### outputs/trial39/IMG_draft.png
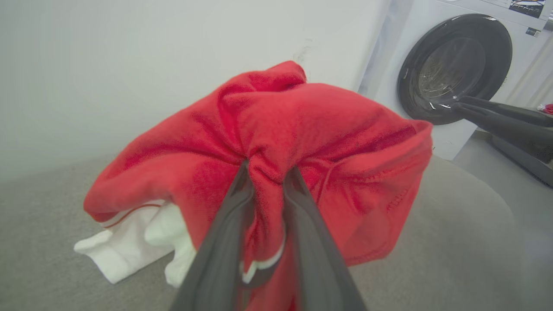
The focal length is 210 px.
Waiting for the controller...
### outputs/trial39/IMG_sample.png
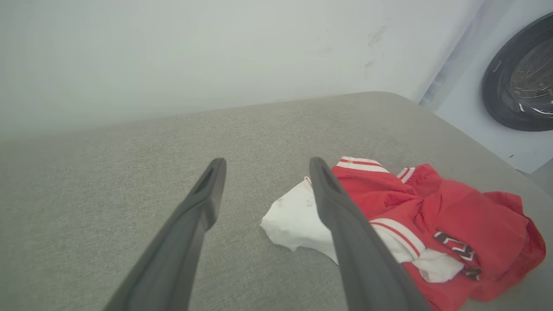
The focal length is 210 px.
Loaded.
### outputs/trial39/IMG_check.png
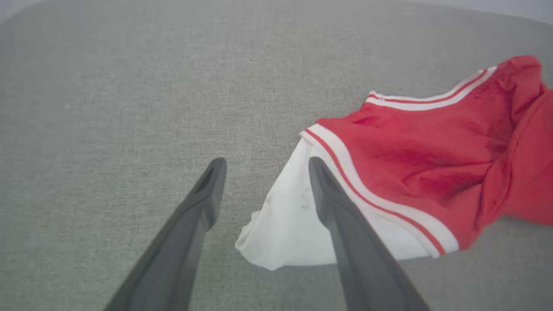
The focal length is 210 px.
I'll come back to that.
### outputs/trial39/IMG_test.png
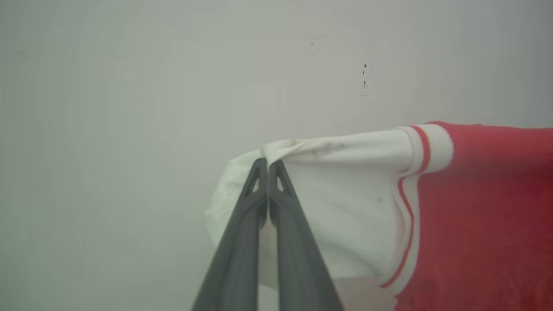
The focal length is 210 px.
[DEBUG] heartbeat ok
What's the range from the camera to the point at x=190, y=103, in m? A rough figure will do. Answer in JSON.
{"value_m": 0.51}
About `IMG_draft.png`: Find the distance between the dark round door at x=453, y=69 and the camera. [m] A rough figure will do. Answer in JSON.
{"value_m": 0.86}
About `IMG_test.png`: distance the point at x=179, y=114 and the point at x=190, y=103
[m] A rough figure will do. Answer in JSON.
{"value_m": 0.04}
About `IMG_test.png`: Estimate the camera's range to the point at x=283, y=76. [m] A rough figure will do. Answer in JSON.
{"value_m": 0.54}
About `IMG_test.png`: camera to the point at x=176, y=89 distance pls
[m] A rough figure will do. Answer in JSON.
{"value_m": 0.50}
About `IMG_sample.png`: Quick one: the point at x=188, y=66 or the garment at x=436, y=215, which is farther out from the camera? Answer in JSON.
{"value": "point at x=188, y=66"}
